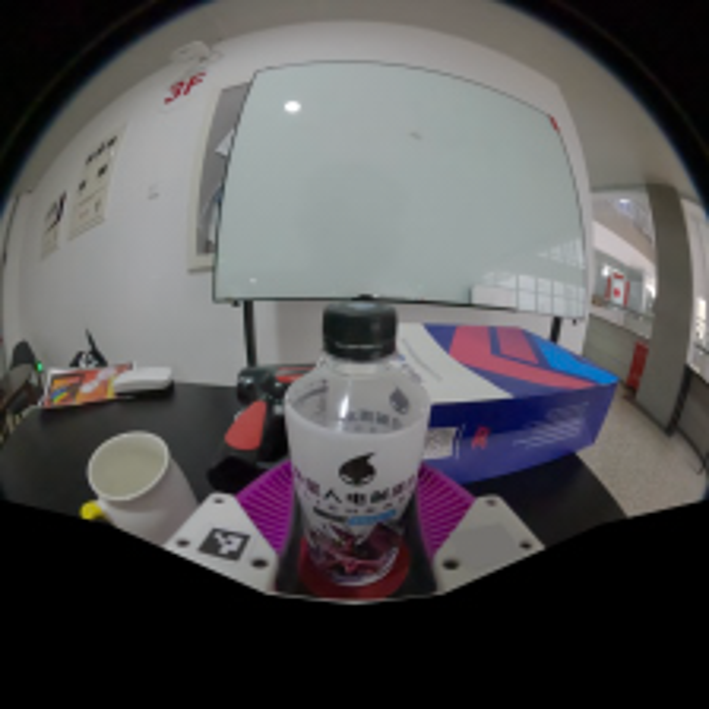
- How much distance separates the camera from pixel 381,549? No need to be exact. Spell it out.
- Twelve centimetres
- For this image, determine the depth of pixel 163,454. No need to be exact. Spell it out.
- Seventeen centimetres
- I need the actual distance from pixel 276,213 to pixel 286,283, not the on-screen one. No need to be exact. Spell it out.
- Nineteen centimetres
